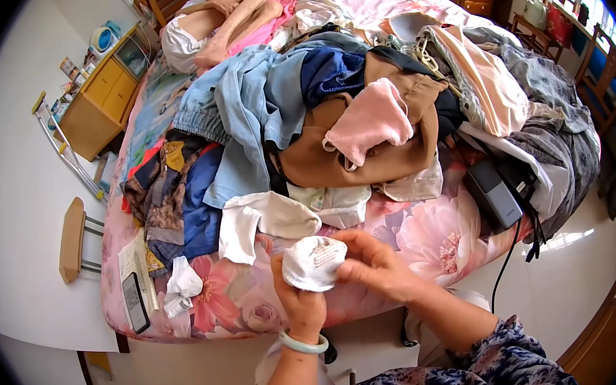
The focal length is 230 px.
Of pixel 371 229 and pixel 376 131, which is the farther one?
pixel 371 229

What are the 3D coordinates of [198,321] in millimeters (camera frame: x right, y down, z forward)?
(-227, 263, 374)

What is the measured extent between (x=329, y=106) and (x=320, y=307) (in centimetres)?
30.8

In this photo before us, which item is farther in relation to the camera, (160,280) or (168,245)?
(160,280)

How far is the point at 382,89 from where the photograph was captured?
0.288 m

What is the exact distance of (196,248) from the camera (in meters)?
0.431

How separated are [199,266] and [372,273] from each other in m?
0.362

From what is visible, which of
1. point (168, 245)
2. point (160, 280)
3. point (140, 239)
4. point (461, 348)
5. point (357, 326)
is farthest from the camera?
point (357, 326)

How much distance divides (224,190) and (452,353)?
50.9 centimetres

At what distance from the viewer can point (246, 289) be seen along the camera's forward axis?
0.374m

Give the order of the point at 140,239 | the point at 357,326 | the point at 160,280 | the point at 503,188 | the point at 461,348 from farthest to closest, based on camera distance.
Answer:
the point at 357,326 > the point at 140,239 > the point at 160,280 > the point at 503,188 > the point at 461,348

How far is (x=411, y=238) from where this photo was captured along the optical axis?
336 mm

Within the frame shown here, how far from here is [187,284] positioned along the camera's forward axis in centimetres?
37.4

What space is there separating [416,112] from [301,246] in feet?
0.862

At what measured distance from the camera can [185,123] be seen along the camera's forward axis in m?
0.438

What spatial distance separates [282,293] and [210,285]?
0.677 ft

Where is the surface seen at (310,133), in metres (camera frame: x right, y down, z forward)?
(0.004, -0.101, 0.383)

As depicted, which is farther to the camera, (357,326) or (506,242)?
(357,326)

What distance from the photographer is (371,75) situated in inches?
12.75

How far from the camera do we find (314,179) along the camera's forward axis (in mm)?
384

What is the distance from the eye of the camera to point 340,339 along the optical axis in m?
0.722

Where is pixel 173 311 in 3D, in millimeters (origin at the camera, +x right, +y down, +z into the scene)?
(-287, 248, 370)

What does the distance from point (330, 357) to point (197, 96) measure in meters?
0.923
